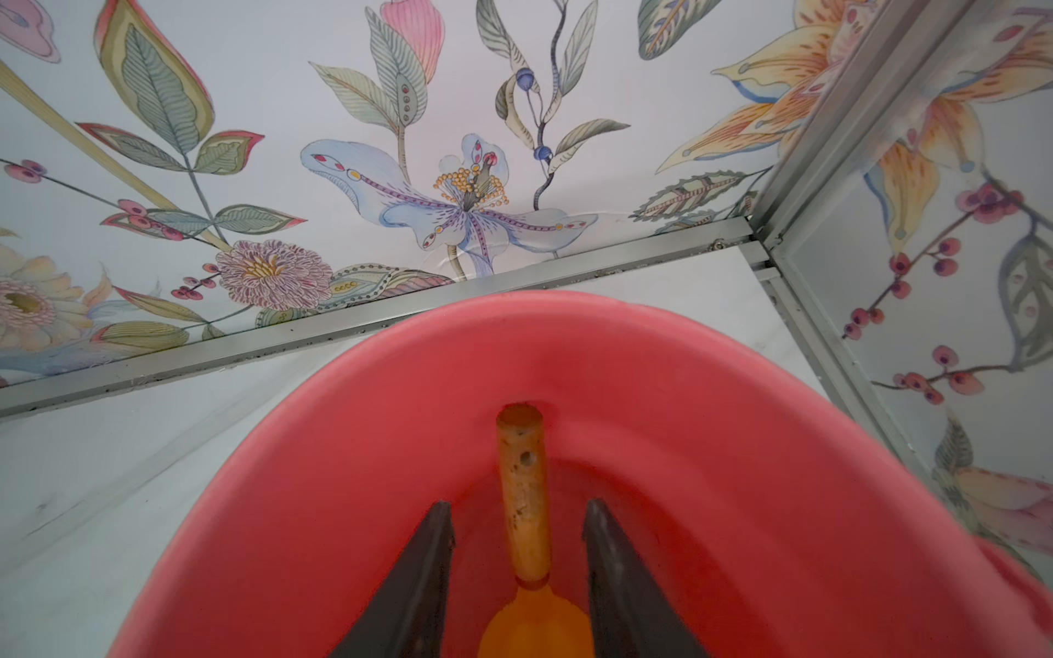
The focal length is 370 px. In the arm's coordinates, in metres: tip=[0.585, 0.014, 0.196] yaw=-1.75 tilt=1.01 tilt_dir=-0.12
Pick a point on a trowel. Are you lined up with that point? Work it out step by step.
Trowel: at (523, 490)
Going straight down, the gripper lands at: (531, 538)
Offset right in the picture ≈ -0.003 m
Offset up in the picture ≈ 0.017 m
Picture right, in the arm's axes = (cos(yaw), sin(yaw)) = (cos(-1.75), sin(-1.75)) = (-0.178, -0.984)
Picture up, in the arm's axes = (-sin(yaw), cos(yaw)) = (0.984, -0.178)
Move = offset right * picture right + offset up * picture up = -0.003 * (-0.178, -0.984) + 0.017 * (0.984, -0.178) = (0.017, 0.000) m
Goal = tip + move = (0.585, 0.014) + (0.017, 0.000) = (0.602, 0.014) m
Length of the move = sqrt(0.017^2 + 0.000^2) = 0.017 m
Lined up (within 0.02 m)? 0.017 < 0.02, so yes
